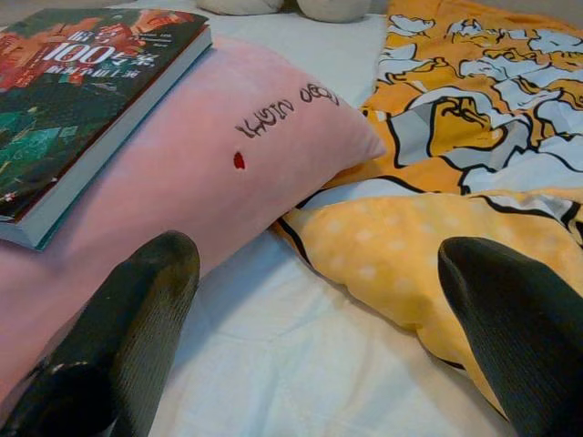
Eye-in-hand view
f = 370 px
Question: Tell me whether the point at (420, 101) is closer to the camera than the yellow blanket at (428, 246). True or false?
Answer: False.

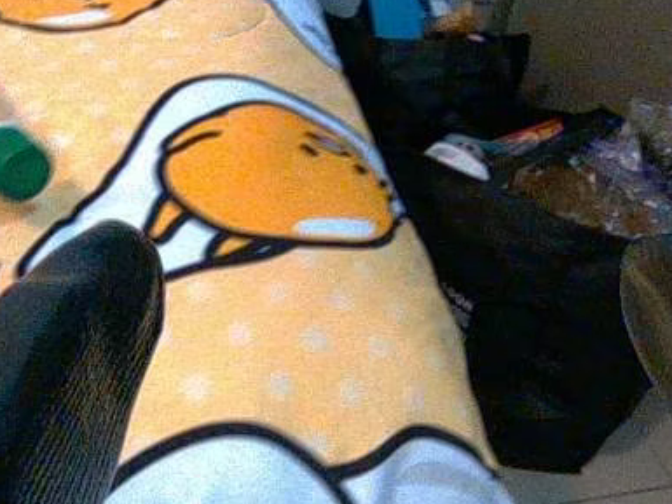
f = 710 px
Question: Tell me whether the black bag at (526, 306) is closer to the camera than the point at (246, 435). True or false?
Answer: False.

